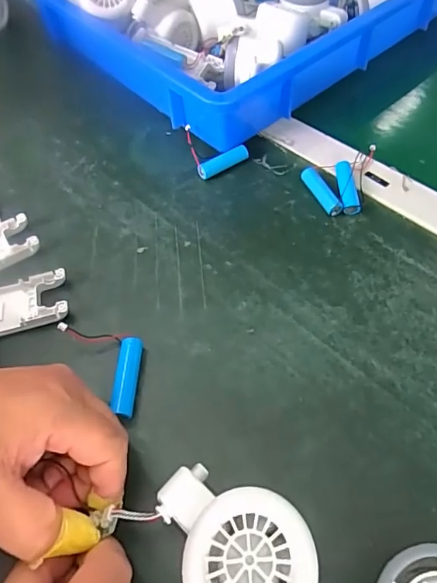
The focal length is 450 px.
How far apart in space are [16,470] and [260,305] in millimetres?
180

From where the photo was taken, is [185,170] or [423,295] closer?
[423,295]

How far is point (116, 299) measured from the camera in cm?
34.2

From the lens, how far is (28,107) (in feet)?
1.54

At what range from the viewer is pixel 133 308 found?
1.108 feet

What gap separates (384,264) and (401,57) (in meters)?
0.32

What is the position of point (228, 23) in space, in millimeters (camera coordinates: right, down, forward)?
(11, -283, 439)

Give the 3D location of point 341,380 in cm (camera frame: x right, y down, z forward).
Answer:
(8.1, 5.7, 30.3)

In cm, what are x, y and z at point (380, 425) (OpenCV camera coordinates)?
(10.0, 8.1, 28.7)

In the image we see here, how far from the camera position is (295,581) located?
0.21 meters

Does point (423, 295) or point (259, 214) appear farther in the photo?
point (259, 214)

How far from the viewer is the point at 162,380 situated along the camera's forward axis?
0.31 metres

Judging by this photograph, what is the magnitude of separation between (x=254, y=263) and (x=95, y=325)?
0.13 m

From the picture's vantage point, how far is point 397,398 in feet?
0.97

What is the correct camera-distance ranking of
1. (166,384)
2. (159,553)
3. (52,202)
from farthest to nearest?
(52,202) → (166,384) → (159,553)

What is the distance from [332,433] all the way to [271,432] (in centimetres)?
3.7

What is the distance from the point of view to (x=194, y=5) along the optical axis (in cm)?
45.8

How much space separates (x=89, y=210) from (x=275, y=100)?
193mm

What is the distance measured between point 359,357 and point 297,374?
0.04m

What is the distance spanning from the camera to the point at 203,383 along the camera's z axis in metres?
0.31

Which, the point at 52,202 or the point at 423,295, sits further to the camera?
the point at 52,202

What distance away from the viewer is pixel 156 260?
359 mm

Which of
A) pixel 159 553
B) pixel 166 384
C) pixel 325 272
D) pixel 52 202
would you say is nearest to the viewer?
pixel 159 553
